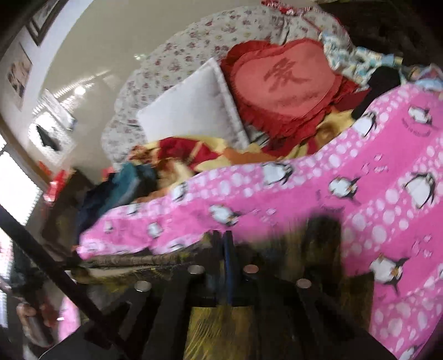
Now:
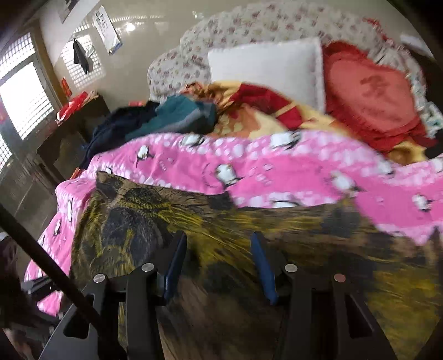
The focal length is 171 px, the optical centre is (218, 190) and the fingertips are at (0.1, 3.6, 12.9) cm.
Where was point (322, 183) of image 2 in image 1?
[205, 220]
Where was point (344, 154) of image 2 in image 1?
[220, 187]
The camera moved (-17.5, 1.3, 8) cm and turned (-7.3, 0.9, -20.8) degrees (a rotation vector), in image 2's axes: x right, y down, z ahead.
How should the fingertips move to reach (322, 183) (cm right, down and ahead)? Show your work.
Match in image 1: (205, 220)
Lens distortion: too large to triangulate
Estimated depth ≈ 19.0 cm
Right of the camera ≈ 13.5 cm
Down from the camera ≈ -1.0 cm
From the fingertips = (right, down, depth) - fingertips = (13.5, -1.0, 19.0) - (0.1, 3.6, 12.9) = (13.4, -4.6, 6.1) cm
Between the fingers? no
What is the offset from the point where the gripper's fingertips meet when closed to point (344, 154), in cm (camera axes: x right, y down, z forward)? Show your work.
Match in image 1: (220, 187)
Lens distortion: too large to triangulate
Estimated depth ≈ 19.5 cm
Right of the camera ≈ 18.4 cm
Down from the camera ≈ -5.3 cm
From the fingertips = (right, down, depth) - fingertips = (18.4, -5.3, 19.5) - (0.1, 3.6, 12.9) = (18.3, -8.9, 6.6) cm
Between the fingers? no
